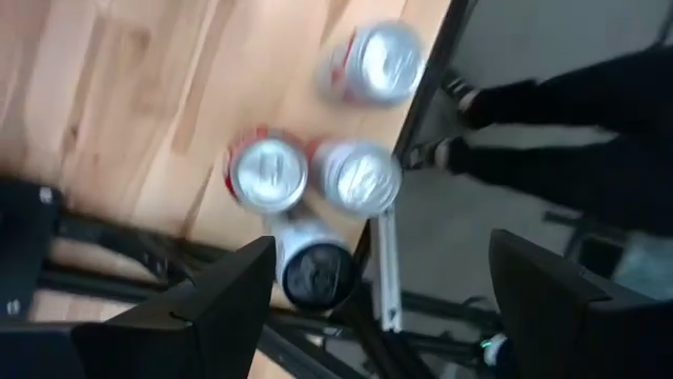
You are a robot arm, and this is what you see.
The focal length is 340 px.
Query: Compute the depth of the spot at (78, 200) in camera coordinates. Answer in millimetres.
Result: Approx. 313 millimetres
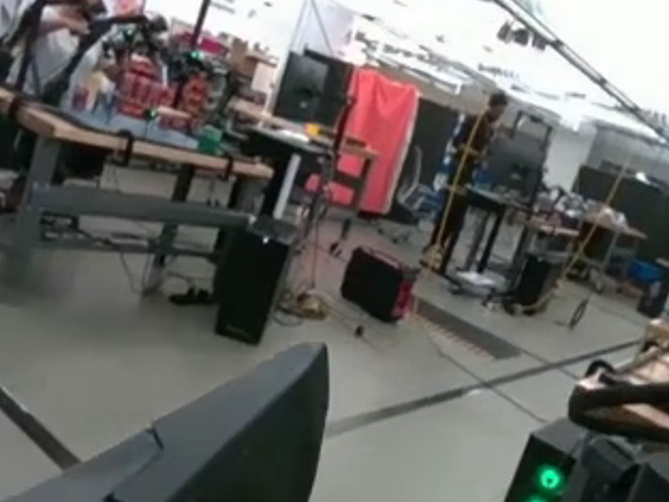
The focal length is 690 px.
Query: Compute the depth of the spot at (129, 82) in camera coordinates. Answer in millimetres.
Result: Approx. 3814 millimetres
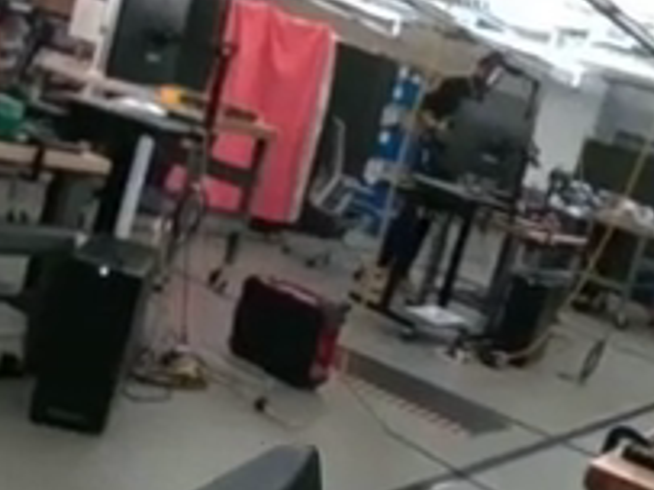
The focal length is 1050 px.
Query: Compute the depth of the spot at (533, 243) in camera coordinates. Answer in millimetres.
Result: Approx. 5718 millimetres
